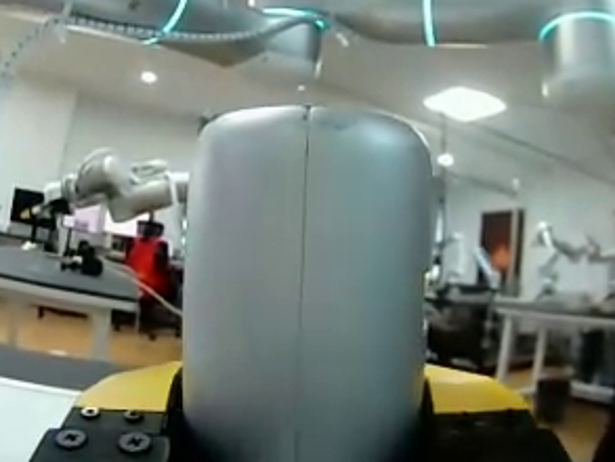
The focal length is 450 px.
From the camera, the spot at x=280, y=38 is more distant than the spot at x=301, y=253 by 17 inches.
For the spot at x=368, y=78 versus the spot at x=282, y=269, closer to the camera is the spot at x=282, y=269.
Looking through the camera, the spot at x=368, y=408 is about 3 inches away.
